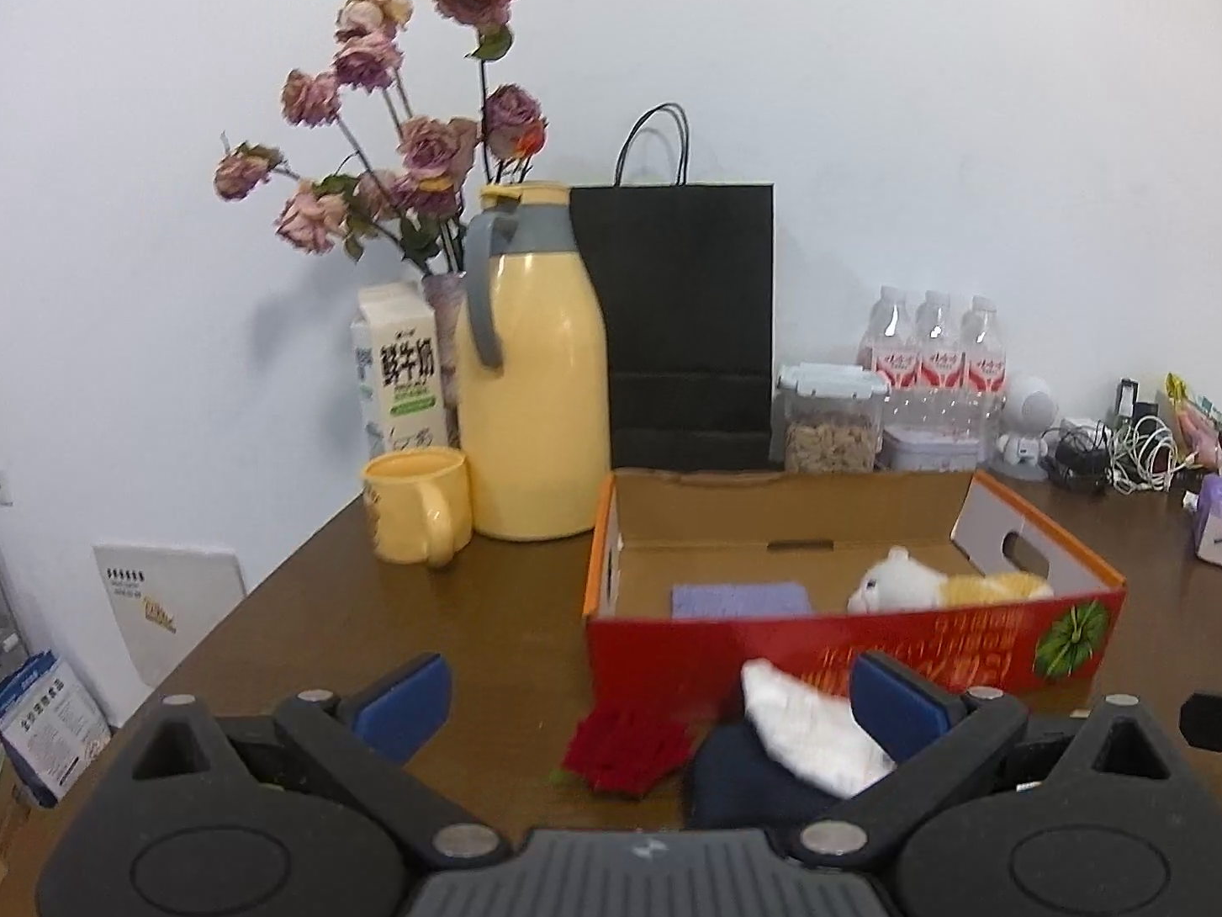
**Width of the yellow thermos jug seen at (531,325) please.
(a) 5.2 inches (b) 2.4 inches (c) 1.6 inches (d) 3.5 inches**
a

**The yellow mug seen at (415,492) or the milk carton seen at (396,325), which one's closer?
(a) the yellow mug (b) the milk carton**
a

**Tell me which of the purple-blue woven cloth seen at (756,599) and the cardboard box seen at (663,530) is more distant from the lens.
(a) the purple-blue woven cloth (b) the cardboard box**
b

**how far the yellow mug seen at (415,492) from the purple-blue woven cloth seen at (756,599)
(a) 5.9 inches (b) 11.1 inches**
b

**Using depth, how far is the cardboard box seen at (663,530) from the black paper bag seen at (677,261)?
(a) 11.3 inches (b) 17.8 inches**
a

